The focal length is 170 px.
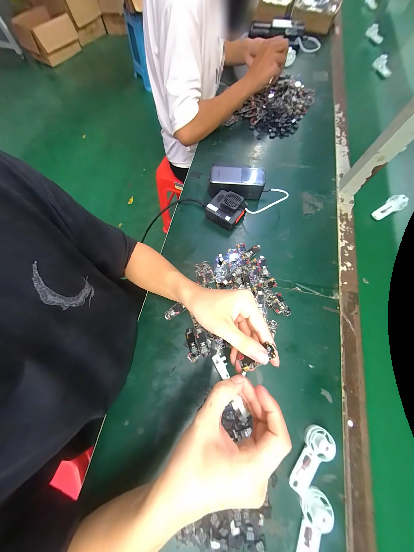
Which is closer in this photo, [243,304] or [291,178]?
[243,304]

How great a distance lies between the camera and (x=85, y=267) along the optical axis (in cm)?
24.3

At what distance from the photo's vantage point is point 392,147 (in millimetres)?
333

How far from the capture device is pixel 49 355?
0.580 feet

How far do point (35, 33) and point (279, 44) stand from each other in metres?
2.426

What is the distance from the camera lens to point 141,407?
1.001 feet

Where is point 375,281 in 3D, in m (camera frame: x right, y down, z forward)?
(0.535, 0.016, 0.551)

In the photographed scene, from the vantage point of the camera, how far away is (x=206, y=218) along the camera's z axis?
1.429ft

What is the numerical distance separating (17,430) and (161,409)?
0.651 feet

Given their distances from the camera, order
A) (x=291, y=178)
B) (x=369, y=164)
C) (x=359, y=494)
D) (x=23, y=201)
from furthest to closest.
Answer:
(x=291, y=178)
(x=369, y=164)
(x=359, y=494)
(x=23, y=201)

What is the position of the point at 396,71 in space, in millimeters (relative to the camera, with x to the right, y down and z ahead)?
(770, -831, 707)

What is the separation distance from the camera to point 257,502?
0.466 ft

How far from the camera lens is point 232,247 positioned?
403mm

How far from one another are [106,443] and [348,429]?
40.0 centimetres

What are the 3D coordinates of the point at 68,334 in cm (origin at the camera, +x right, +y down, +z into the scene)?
(-15.8, 6.7, 19.9)

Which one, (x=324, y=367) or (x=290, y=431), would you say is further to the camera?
(x=324, y=367)

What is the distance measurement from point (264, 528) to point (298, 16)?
1.415 metres

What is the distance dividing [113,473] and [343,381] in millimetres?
401

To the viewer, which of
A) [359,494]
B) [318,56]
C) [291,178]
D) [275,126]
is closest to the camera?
[359,494]

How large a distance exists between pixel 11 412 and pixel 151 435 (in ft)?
0.733

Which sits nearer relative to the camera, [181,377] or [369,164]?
[181,377]

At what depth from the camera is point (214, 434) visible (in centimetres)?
16.3

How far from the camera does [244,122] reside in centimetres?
54.3
